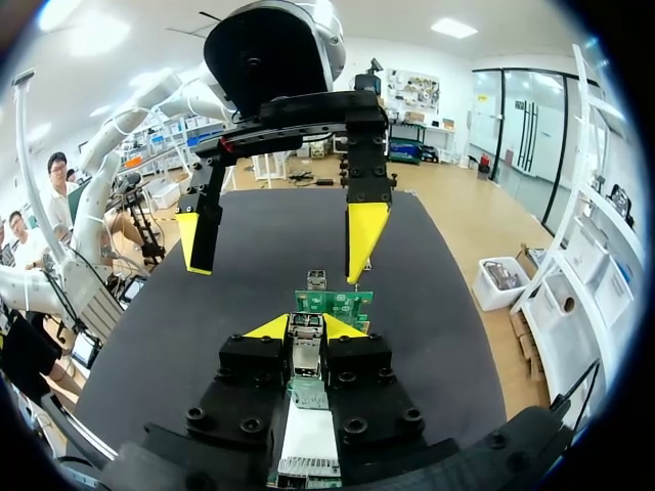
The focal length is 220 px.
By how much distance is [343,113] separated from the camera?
113mm

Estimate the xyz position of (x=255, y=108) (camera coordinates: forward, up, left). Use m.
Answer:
(0.131, 0.094, 0.042)

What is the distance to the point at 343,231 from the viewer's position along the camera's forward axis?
1.641ft

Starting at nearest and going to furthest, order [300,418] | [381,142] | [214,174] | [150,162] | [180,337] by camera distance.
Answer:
[381,142] → [214,174] → [300,418] → [180,337] → [150,162]

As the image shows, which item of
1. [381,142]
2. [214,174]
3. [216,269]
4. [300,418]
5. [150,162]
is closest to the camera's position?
[381,142]

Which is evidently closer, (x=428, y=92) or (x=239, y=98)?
(x=239, y=98)

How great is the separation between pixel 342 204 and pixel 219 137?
0.49 metres

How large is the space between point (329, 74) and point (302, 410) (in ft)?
1.06

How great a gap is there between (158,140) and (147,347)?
3657 millimetres

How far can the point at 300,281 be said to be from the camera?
1.251 feet

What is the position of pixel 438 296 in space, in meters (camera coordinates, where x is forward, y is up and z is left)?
(0.325, -0.100, -0.218)

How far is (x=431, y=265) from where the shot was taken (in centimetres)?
38.8

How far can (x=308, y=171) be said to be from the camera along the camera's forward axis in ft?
9.82

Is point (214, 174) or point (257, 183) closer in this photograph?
point (214, 174)

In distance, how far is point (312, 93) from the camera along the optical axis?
11.6 centimetres

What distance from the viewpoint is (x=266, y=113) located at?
0.12 meters

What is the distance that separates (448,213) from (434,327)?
2150 mm

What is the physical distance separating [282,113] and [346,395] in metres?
0.15

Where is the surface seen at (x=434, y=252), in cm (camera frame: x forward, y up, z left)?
(42.1, -2.8, -26.3)

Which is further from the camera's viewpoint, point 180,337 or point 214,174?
point 180,337

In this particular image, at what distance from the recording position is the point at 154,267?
1494mm

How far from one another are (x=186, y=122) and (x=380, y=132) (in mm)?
5200

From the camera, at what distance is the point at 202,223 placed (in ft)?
0.40
